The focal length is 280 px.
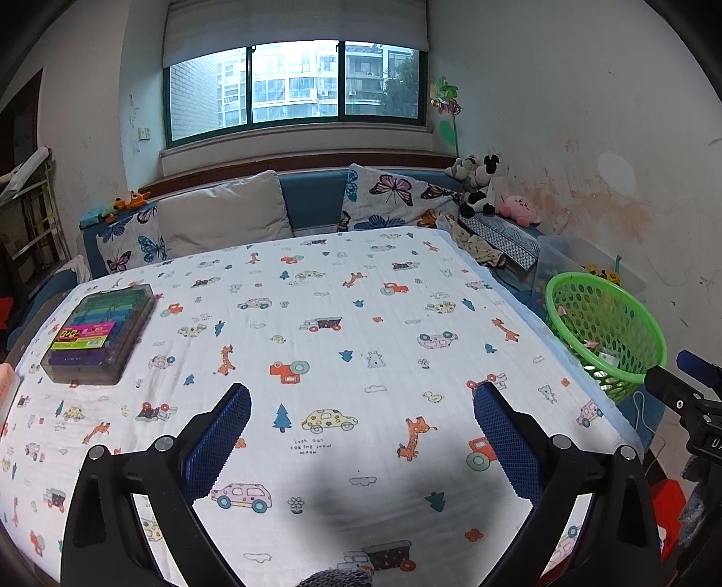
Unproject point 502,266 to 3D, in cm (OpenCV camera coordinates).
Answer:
(64.3, -18.6, 113.1)

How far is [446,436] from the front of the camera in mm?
232

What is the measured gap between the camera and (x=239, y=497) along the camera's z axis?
0.177 m

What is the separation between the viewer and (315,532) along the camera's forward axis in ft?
0.524

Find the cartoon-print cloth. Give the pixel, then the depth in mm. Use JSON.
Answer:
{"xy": [325, 325], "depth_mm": 366}

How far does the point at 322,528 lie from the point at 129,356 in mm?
356

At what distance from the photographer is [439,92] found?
1167 millimetres

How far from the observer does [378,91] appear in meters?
1.677

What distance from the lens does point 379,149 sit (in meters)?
1.786

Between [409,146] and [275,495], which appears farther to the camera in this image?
[409,146]

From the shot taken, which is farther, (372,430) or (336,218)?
(336,218)

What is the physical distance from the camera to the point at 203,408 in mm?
250

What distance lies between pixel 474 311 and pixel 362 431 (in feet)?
0.830

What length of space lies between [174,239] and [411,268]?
1.069 meters

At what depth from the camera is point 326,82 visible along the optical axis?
1562 mm

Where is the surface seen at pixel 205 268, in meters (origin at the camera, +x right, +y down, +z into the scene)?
(-0.319, -0.081, 0.509)

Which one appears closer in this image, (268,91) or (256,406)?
(256,406)

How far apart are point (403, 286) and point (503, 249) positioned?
906 millimetres
